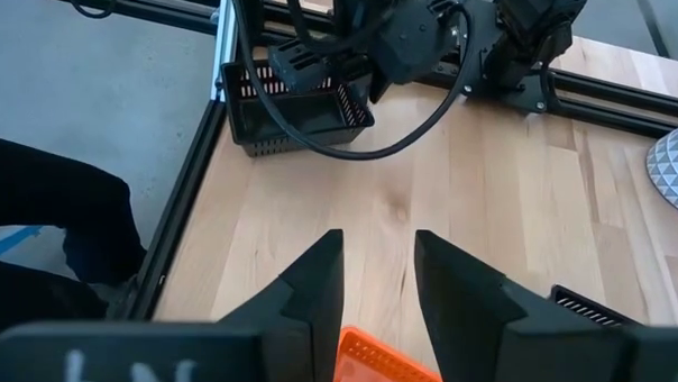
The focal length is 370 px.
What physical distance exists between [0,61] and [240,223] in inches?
60.94

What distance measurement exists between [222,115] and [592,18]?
232.1 cm

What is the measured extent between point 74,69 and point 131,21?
316 mm

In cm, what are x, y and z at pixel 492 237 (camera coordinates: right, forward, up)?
(18.0, 42.7, -5.5)

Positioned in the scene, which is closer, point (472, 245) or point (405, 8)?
point (405, 8)

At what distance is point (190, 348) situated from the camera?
3.4 cm

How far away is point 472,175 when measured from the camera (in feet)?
1.518

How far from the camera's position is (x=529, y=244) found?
0.430m

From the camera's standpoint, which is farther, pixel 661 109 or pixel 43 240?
pixel 43 240

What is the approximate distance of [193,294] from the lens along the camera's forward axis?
0.346m

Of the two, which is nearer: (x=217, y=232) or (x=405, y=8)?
(x=405, y=8)

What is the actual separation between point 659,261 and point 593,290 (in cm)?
11.3

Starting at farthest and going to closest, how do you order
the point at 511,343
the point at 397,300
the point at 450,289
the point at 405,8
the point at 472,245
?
the point at 472,245, the point at 397,300, the point at 405,8, the point at 450,289, the point at 511,343

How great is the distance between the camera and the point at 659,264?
1.467ft

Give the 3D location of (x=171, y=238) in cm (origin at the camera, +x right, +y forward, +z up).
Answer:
(-16.8, 36.1, -4.8)

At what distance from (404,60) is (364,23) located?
46 millimetres

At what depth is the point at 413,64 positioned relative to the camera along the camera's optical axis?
0.942ft

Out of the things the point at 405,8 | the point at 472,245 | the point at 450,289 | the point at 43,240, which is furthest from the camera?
the point at 43,240

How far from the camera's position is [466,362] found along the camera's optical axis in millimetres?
72

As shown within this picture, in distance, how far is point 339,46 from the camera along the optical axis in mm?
302

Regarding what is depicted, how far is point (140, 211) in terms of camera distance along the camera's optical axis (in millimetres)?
1135

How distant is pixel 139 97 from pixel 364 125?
122.8cm

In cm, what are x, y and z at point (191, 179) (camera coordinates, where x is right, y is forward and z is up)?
(-16.1, 39.5, 1.3)
